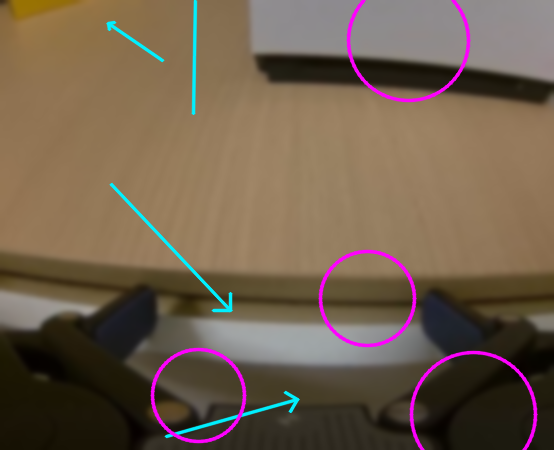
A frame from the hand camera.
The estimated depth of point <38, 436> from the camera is 48 millimeters.
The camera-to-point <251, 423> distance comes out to 57 millimeters.
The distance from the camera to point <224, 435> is 54 millimeters.
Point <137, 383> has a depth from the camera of 67 millimeters.
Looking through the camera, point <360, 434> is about 54 millimeters away.
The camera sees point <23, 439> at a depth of 46 millimeters.
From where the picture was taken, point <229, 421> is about 57 millimeters away.
